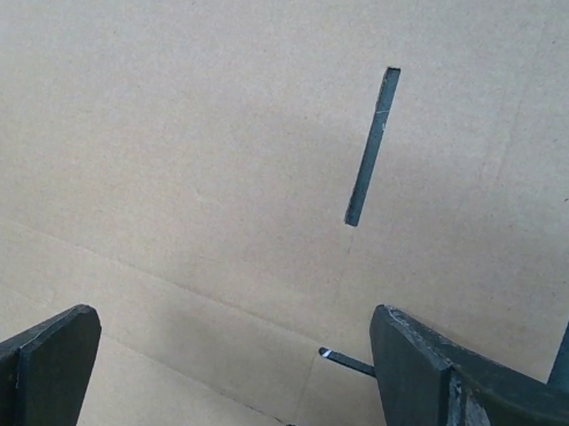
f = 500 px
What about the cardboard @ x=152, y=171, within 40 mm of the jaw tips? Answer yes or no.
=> no
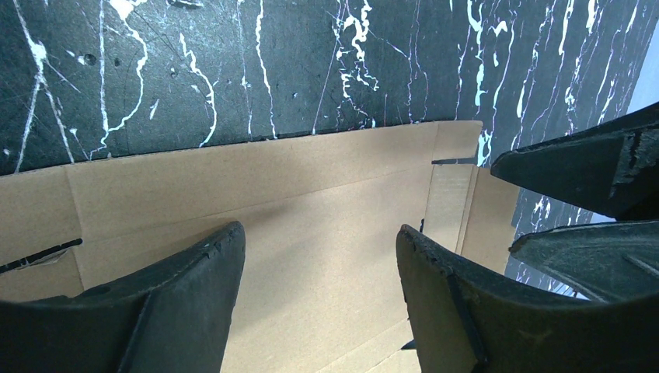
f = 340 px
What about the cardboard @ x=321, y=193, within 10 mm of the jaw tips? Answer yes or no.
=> no
